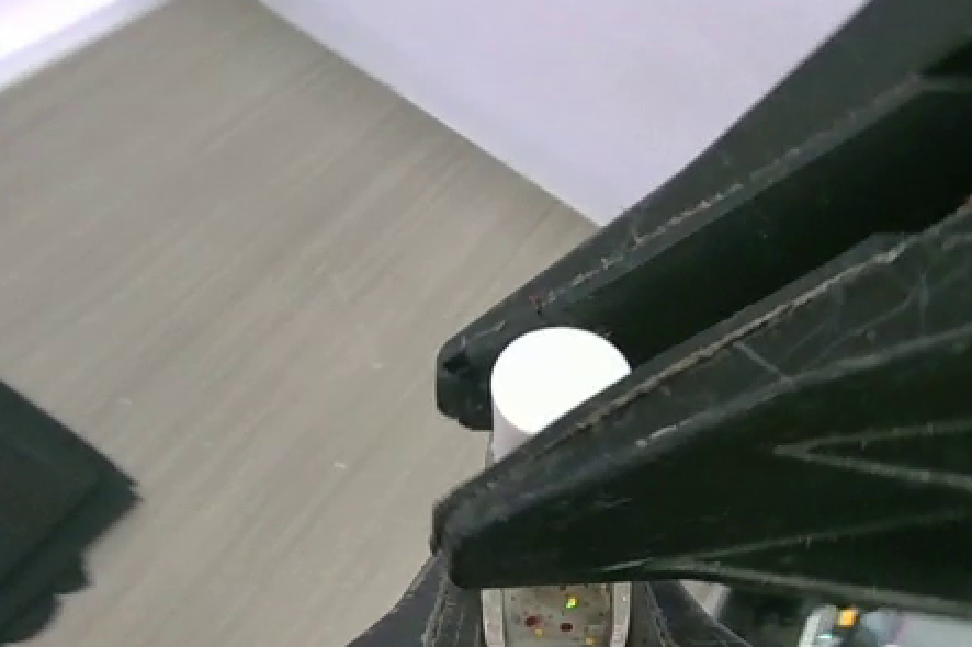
> How big is the tall white cylindrical cap along its longest side?
1.5 cm
> How far back from the lens is the tall white cylindrical cap?
9.6 cm
